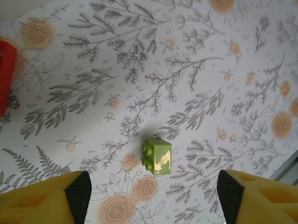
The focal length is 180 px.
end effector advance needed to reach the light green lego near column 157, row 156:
74 millimeters.
